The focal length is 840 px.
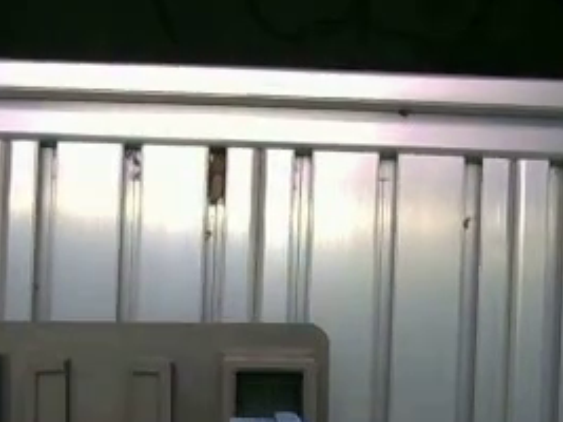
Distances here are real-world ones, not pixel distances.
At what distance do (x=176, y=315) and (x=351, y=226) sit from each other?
0.300 ft

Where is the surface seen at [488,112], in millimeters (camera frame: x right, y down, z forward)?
(96, -45, 402)

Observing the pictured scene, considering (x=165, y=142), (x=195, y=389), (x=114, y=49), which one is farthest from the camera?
(x=114, y=49)

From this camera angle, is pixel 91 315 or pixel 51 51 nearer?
pixel 91 315

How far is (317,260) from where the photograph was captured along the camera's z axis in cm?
39.1

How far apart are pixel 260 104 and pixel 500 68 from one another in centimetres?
92.4

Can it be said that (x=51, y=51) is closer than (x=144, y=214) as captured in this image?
No

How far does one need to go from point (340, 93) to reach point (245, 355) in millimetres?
130

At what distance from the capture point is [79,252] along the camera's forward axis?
1.269ft

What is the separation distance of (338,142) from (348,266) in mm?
58

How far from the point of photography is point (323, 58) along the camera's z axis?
4.077 feet

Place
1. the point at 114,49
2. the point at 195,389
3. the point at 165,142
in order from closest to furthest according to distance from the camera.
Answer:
the point at 195,389 → the point at 165,142 → the point at 114,49

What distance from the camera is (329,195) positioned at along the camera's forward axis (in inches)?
15.57

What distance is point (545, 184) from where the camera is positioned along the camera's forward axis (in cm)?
40.1

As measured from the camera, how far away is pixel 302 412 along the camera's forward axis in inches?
13.77

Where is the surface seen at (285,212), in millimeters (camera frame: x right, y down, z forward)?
(2, 1, 394)

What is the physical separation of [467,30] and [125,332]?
1.00 meters

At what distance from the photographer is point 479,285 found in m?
0.39

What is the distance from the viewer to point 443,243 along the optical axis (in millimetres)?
396

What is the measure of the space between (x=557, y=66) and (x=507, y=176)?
3.034ft

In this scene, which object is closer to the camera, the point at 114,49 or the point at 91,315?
the point at 91,315

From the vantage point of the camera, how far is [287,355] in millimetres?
365

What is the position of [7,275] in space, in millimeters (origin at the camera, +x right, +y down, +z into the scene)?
(-128, 30, 384)
